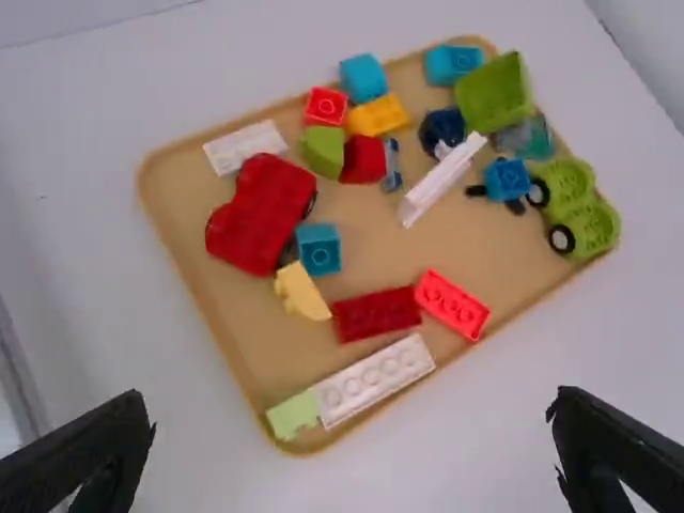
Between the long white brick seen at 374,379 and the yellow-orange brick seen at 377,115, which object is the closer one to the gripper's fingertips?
long white brick
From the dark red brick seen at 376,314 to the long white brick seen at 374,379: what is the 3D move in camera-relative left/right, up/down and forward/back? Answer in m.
0.002 left, 0.049 down and 0.003 back
